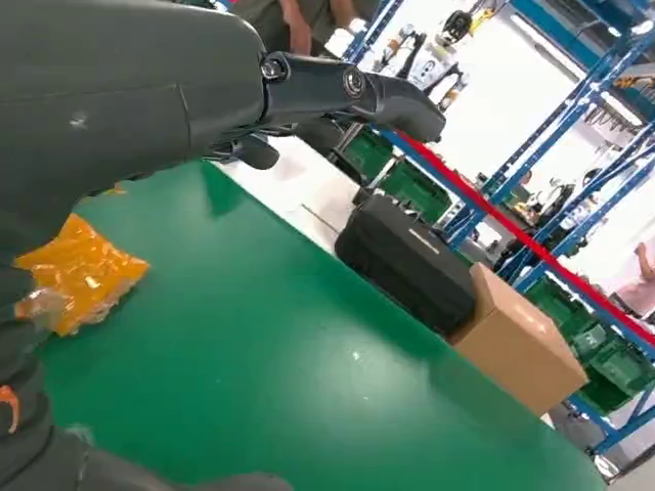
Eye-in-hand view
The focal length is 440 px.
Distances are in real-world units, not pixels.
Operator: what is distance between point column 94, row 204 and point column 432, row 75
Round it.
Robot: 281cm.
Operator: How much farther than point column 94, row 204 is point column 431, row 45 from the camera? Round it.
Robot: 234cm.
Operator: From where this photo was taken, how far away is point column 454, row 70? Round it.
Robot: 290cm.
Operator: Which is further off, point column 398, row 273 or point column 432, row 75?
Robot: Point column 432, row 75.
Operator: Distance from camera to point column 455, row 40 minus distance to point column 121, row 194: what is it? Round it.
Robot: 230cm.
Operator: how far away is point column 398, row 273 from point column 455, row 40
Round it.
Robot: 260cm.
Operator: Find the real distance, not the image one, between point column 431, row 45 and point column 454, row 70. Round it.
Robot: 24cm.
